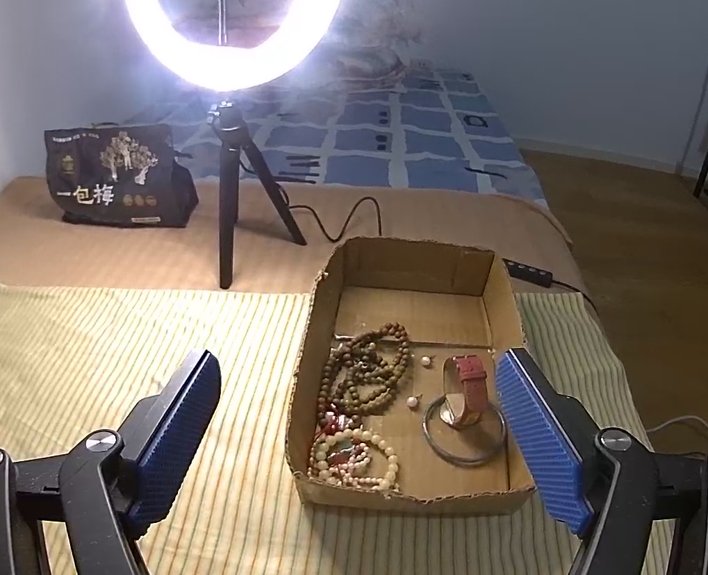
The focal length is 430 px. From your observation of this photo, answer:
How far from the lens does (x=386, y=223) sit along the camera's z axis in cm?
56.5

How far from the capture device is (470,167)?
0.737 metres

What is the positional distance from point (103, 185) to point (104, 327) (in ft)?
0.763

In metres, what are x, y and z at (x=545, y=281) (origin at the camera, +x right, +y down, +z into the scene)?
(0.226, -0.003, 0.471)

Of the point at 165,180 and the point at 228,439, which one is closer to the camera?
the point at 228,439

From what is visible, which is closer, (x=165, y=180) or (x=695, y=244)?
(x=165, y=180)

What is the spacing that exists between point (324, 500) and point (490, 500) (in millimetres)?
105

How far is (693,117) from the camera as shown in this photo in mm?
1355

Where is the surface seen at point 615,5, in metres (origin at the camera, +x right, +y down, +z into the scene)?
(1.023, -1.057, 1.151)

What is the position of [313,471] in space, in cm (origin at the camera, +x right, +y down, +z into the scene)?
(-3.0, 13.6, 29.4)

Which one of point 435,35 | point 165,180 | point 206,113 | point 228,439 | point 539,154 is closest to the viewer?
point 228,439

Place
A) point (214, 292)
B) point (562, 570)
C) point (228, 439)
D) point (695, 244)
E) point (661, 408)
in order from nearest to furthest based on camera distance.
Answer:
point (562, 570) → point (228, 439) → point (214, 292) → point (661, 408) → point (695, 244)

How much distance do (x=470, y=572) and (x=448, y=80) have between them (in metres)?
1.391

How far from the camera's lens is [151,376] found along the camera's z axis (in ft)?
1.188

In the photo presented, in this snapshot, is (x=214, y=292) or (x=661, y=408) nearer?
(x=214, y=292)

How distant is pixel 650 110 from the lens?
139.4 cm

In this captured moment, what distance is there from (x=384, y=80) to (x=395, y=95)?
0.054 m

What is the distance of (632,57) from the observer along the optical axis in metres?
1.273

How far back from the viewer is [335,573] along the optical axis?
0.796 ft

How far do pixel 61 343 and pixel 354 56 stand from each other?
0.998m

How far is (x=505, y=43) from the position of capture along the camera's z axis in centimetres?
134.8

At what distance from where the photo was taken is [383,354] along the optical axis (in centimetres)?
38.7

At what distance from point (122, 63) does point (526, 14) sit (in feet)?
4.544
